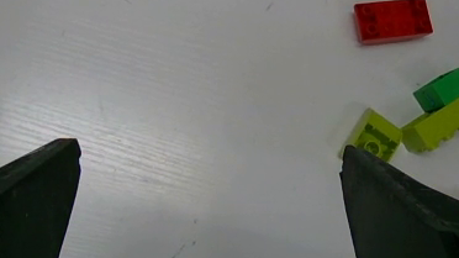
Input: If the items were numbered upward starting from the bottom of the picture, which of the green lego located at 450,85 or the yellow-green lego located at 428,131 gets the smaller number?
Output: the yellow-green lego
Input: If this photo were rotated 180 degrees, would the green lego located at 450,85 end up left of centre?
Output: yes
Input: Does the right side of the frame lie nearer to the yellow-green lego located at 428,131 than the left side does?
Output: yes
Input: On which side should I place a label so it stays clear of the green lego located at 450,85, right or left?
Output: left
